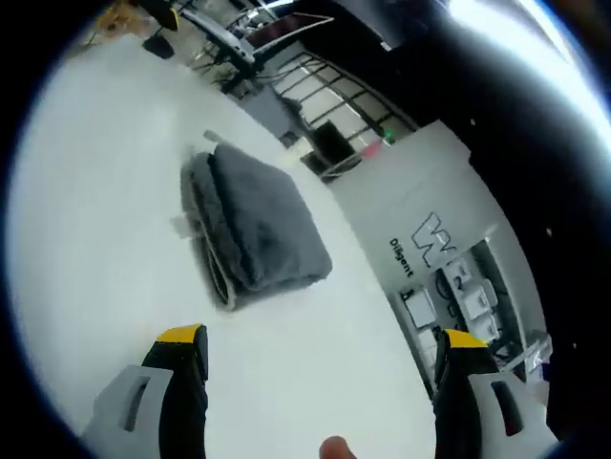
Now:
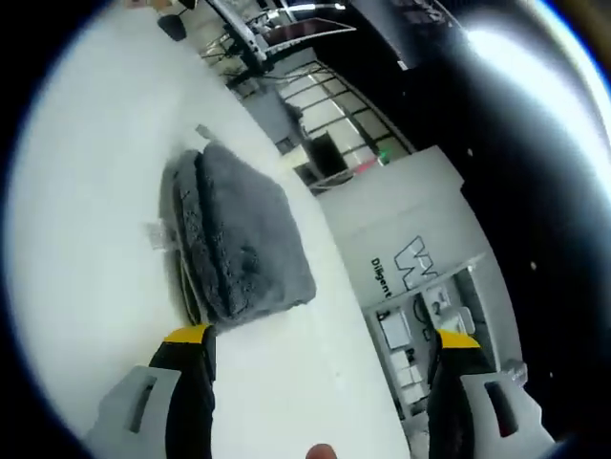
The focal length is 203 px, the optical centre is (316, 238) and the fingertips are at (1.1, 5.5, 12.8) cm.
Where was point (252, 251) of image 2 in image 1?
[267, 229]
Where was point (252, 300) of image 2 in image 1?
[271, 270]
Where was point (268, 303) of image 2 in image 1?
[286, 273]
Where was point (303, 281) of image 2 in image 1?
[317, 255]
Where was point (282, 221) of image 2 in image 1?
[293, 203]
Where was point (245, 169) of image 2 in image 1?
[254, 163]
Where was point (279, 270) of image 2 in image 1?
[293, 244]
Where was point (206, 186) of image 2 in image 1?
[221, 181]
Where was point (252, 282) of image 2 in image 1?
[270, 254]
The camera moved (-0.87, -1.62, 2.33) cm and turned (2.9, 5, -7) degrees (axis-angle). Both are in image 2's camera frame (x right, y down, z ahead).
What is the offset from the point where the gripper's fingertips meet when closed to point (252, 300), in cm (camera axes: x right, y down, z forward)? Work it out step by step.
Match in image 1: (271, 270)
Lens distortion: too large to triangulate
Depth ≈ 13.3 cm
Right of the camera ≈ -4.5 cm
Down from the camera ≈ 4.4 cm
From the fingertips = (right, down, depth) − fingertips = (-4.5, 4.4, 13.3) − (1.1, 5.5, 12.8) = (-5.6, -1.1, 0.5) cm
Between the fingers? no
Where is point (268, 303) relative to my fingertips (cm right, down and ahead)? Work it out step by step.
Match in image 1: (286, 273)
Lens distortion: too large to triangulate
Depth ≈ 15.0 cm
Right of the camera ≈ -3.8 cm
Down from the camera ≈ 5.1 cm
From the fingertips = (right, down, depth) − fingertips = (-3.8, 5.1, 15.0) − (1.1, 5.5, 12.8) = (-4.9, -0.4, 2.2) cm
Between the fingers? no
